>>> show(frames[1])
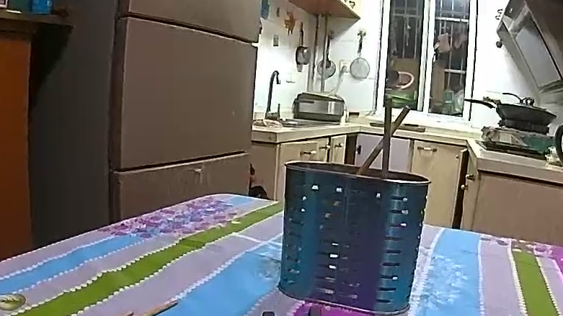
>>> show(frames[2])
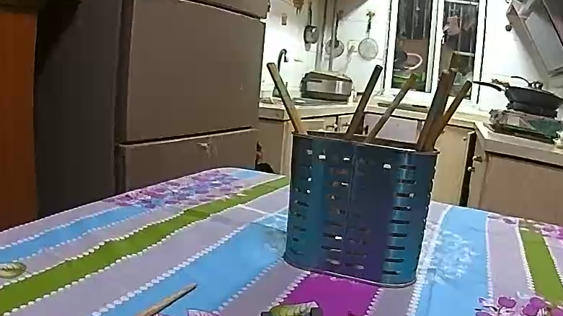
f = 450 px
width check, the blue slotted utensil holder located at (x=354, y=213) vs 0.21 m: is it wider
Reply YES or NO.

NO.

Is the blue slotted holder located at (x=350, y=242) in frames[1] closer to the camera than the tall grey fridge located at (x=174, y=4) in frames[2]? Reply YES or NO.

YES.

